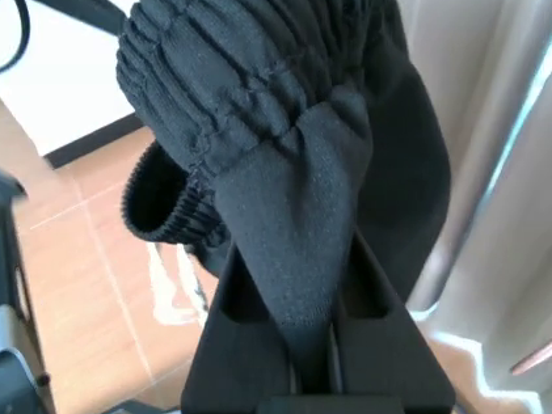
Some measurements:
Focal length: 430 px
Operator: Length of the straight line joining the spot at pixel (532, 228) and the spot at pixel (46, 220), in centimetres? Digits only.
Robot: 159.0
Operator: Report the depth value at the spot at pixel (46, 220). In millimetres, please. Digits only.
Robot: 1598
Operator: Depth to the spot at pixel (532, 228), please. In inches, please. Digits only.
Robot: 30.2
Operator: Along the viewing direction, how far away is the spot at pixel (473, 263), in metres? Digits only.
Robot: 0.917
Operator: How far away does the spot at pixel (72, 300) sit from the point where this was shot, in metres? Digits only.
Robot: 1.375
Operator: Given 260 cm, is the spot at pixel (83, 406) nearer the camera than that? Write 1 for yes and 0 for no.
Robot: 1
